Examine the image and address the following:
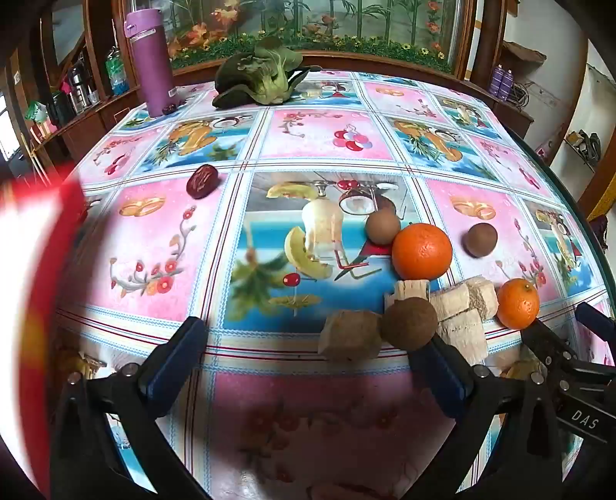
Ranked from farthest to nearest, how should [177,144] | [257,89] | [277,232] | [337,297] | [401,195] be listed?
[257,89] > [177,144] > [401,195] > [277,232] > [337,297]

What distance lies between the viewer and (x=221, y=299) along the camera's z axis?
0.392 feet

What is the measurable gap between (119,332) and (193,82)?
1243 mm

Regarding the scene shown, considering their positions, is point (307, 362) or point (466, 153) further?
point (466, 153)

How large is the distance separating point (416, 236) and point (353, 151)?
0.13m

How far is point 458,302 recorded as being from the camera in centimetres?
9.3

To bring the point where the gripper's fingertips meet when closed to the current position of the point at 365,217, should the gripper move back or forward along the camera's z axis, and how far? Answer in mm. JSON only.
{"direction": "forward", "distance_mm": 23}

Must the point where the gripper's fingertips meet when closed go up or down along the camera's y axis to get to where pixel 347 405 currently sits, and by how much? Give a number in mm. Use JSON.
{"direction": "down", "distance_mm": 33}

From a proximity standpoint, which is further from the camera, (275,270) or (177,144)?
(177,144)

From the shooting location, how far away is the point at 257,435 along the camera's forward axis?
8.0 cm

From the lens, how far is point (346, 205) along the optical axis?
0.523ft

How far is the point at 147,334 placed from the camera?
0.342 feet

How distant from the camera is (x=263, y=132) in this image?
22.7cm

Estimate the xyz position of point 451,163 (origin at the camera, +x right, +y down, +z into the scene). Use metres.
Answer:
(0.155, -0.095, 0.204)

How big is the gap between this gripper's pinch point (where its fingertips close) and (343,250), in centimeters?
4.4

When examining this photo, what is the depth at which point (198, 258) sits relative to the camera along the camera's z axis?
5.28 inches

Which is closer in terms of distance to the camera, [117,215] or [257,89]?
[117,215]

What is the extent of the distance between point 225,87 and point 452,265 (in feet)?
1.07

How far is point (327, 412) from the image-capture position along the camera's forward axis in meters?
0.09

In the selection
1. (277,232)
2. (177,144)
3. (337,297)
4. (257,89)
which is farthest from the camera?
(257,89)

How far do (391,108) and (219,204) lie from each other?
29.4 cm

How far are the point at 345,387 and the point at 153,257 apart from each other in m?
0.14

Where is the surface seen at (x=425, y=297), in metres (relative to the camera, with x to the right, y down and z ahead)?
(0.054, 0.020, 0.096)

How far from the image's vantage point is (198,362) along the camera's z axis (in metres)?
0.10

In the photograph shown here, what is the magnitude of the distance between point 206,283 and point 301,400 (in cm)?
8.0

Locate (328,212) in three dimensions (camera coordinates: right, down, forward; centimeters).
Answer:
(1.5, -2.7, 15.5)

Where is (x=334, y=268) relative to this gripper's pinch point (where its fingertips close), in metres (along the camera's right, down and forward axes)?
(0.017, -0.026, 0.001)
